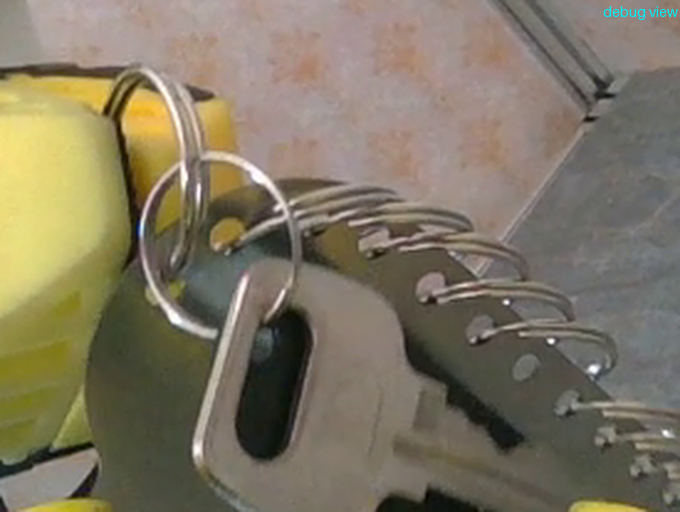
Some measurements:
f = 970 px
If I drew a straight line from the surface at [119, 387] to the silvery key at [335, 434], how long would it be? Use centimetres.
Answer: 2.8 centimeters.
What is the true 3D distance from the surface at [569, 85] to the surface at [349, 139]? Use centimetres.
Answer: 23.2 centimeters.
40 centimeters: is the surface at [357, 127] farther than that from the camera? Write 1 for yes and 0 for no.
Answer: 1
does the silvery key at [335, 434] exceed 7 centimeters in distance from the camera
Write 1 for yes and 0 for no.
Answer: 1
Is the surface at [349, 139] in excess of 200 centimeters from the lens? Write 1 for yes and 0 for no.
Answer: 0
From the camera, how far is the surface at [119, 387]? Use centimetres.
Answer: 12.1 centimeters.
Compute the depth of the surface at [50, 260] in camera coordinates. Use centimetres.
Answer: 10.3 centimeters.
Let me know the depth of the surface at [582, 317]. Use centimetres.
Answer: 67.0 centimeters.
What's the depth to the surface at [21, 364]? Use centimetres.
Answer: 11.4 centimeters.
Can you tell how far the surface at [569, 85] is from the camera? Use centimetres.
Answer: 91.9 centimeters.
